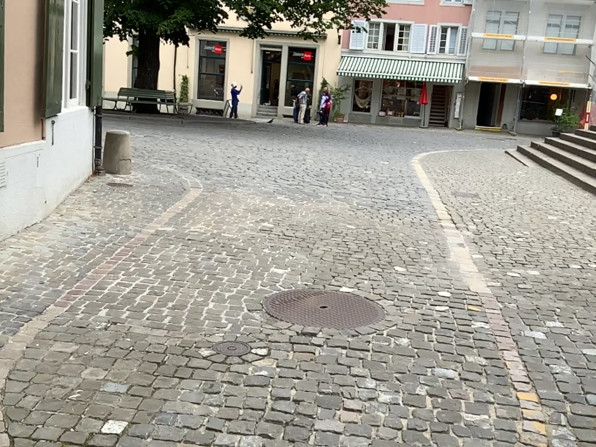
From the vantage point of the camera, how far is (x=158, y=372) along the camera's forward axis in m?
3.25

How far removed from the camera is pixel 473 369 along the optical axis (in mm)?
3595

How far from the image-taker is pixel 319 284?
15.7 feet

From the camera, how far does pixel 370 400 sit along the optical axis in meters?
3.16

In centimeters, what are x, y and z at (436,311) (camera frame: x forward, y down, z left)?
(445, 53, -84)

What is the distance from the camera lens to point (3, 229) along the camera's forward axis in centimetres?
482

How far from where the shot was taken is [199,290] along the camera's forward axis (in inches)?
176

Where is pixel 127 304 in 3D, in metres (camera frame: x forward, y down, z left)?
(4.10, 0.45, 0.96)

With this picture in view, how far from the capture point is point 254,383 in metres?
3.23

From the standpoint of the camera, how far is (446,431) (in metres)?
2.94

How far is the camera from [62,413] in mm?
2811

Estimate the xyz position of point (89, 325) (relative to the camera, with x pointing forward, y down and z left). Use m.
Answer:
(3.73, 0.52, 1.07)
